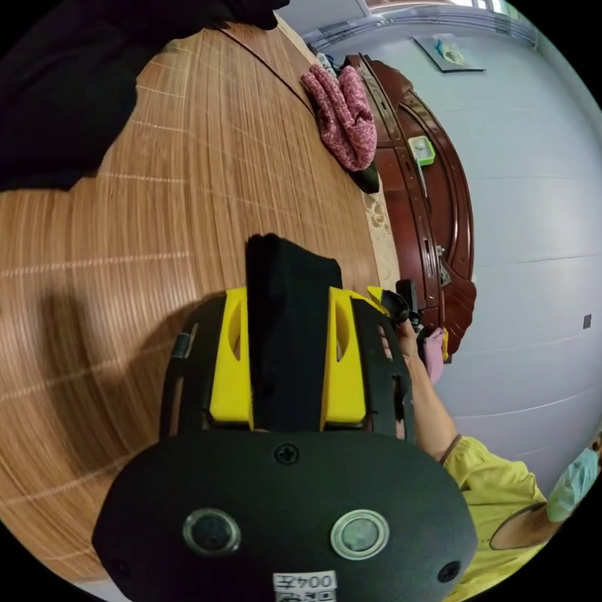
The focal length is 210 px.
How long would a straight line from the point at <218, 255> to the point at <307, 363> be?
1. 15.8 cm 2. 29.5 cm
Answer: 1
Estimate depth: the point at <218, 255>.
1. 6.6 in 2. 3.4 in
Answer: 1
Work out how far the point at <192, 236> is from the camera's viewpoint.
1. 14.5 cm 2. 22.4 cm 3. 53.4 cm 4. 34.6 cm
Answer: 1
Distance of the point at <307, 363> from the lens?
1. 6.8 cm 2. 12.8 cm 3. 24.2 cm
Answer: 3
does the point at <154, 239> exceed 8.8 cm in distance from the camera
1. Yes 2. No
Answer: 1
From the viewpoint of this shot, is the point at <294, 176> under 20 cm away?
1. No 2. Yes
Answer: 1
